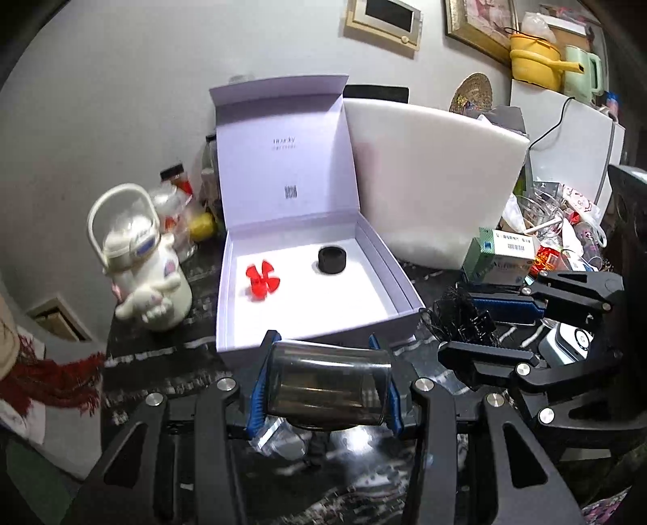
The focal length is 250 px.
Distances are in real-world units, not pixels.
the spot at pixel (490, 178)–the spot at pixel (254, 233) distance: 15 inches
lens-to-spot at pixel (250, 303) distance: 13 inches
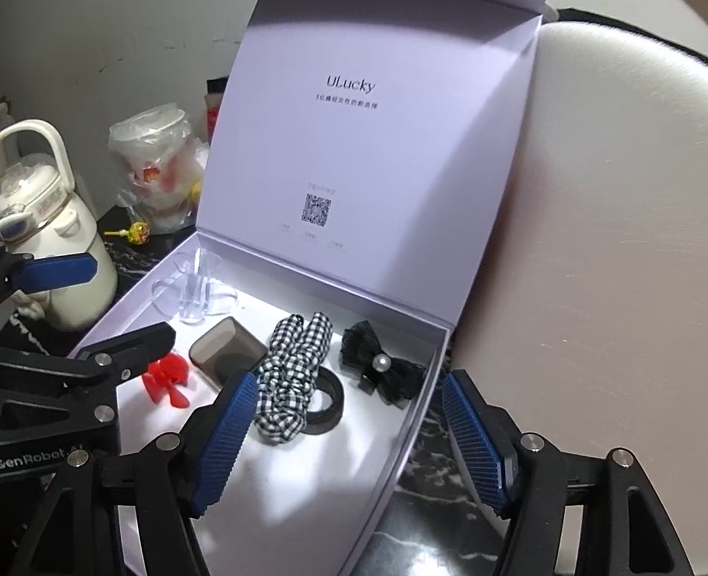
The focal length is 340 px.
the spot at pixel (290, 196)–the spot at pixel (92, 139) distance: 28 inches
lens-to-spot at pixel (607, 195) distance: 4 inches
